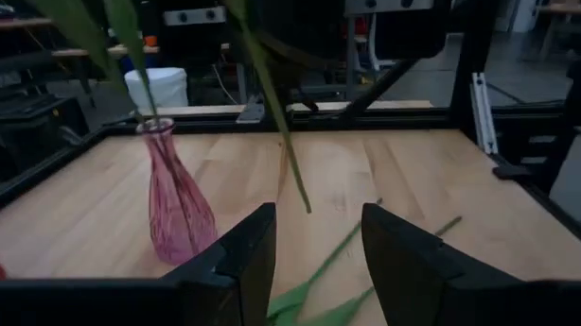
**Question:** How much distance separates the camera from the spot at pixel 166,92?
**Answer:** 2.362m.

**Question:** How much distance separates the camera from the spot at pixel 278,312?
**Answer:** 0.263m.

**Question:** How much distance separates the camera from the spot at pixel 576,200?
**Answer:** 1.651m.

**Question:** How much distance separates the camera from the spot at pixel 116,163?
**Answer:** 0.542m.

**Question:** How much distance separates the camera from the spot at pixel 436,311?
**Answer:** 0.061m.

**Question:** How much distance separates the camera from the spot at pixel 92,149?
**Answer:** 0.602m.

